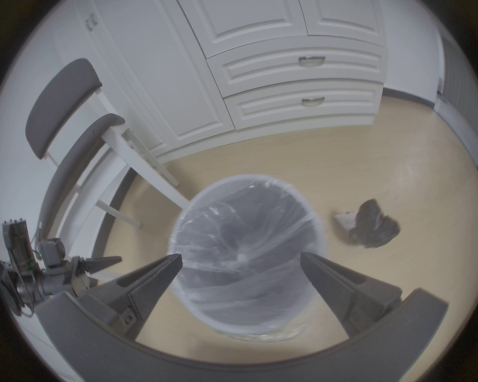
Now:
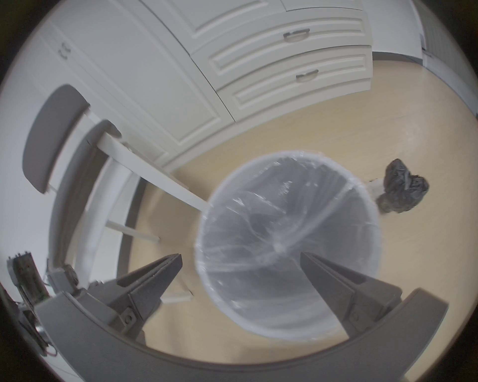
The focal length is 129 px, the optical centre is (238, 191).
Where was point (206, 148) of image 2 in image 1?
[203, 148]
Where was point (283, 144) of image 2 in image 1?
[275, 161]
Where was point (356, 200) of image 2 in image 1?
[310, 231]
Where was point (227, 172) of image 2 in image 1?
[217, 176]
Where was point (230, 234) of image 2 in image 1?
[201, 236]
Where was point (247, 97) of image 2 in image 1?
[251, 109]
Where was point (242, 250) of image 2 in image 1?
[209, 252]
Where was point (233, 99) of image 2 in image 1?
[238, 108]
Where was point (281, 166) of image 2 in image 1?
[255, 189]
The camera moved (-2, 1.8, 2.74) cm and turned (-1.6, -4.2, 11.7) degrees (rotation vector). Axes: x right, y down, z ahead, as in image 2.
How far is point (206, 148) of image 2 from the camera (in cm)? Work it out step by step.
Same point in image 1: (203, 148)
Lens distortion: small
With the camera's turn undone = (203, 148) rotated by (1.6, 4.2, -11.7) degrees = (204, 152)
Shift in y = 152 - 148 = 4 px, too small to triangulate
Depth by eye ≈ 75.4 cm
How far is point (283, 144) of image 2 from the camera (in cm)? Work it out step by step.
Same point in image 1: (275, 161)
Lens distortion: small
With the camera's turn undone = (275, 161) rotated by (1.6, 4.2, -11.7) degrees = (278, 148)
Shift in x = 278 - 283 = -5 px, too small to triangulate
Depth by eye ≈ 50.5 cm
